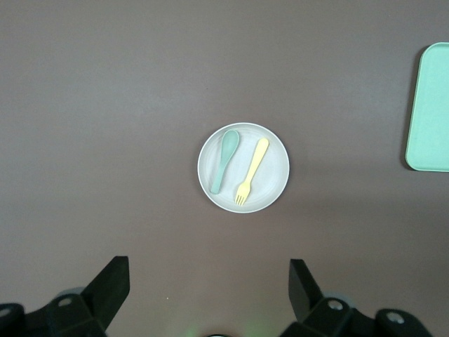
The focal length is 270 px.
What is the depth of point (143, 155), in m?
0.619
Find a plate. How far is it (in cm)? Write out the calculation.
Pixel: (272, 169)
Edge pixels: (197, 167), (289, 167)
Size in the image = 289 - 197 = 92 px
Real size ≈ 20.2 cm
Distance from the camera = focal length · real size / size in the image = 270 · 20.2 / 92 = 59.3 cm
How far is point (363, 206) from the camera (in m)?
0.620
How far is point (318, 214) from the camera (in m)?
0.627
